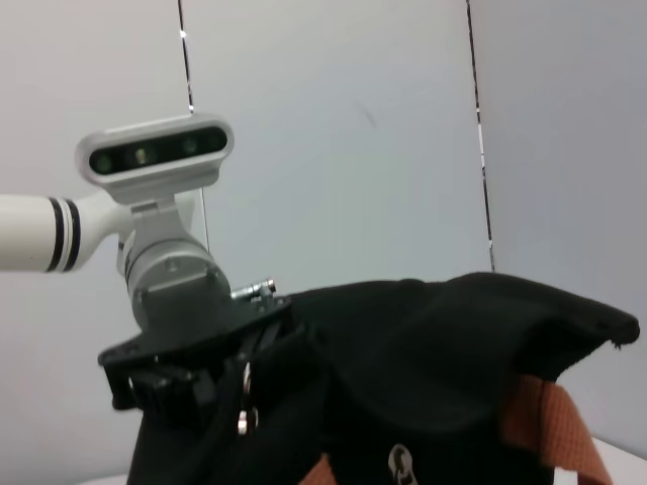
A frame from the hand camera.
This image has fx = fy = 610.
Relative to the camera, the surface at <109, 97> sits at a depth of 756 mm.
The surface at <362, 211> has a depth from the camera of 837 mm.
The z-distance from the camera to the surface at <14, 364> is 740 mm.
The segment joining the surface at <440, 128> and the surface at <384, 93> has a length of 94 mm.
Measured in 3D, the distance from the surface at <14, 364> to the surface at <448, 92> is 662 mm.
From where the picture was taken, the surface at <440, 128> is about 861 mm away.
